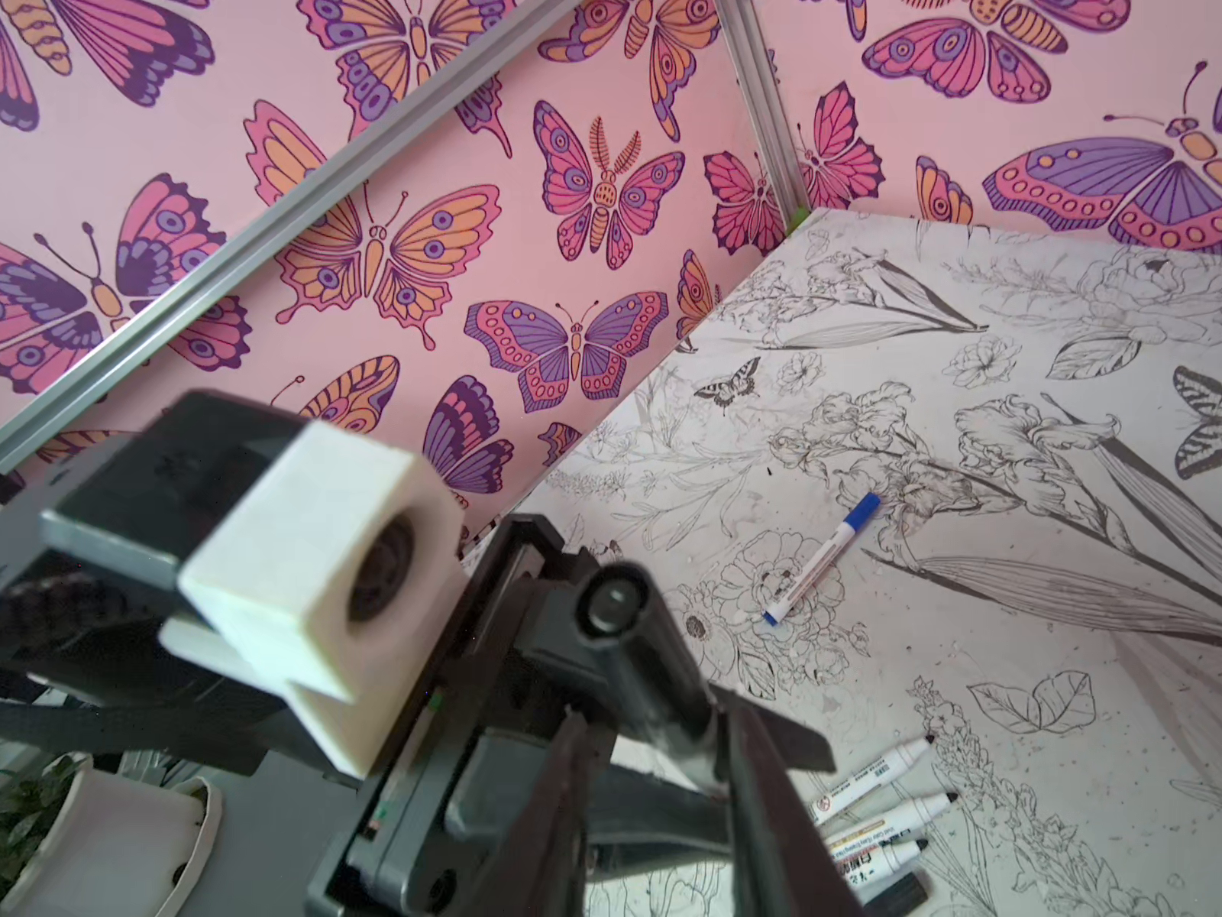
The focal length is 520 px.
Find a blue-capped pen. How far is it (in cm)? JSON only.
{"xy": [819, 556], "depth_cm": 42.9}
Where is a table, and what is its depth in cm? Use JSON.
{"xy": [1045, 556], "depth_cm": 36.2}
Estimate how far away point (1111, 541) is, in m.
0.349
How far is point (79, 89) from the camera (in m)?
0.431
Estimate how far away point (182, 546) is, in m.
0.071
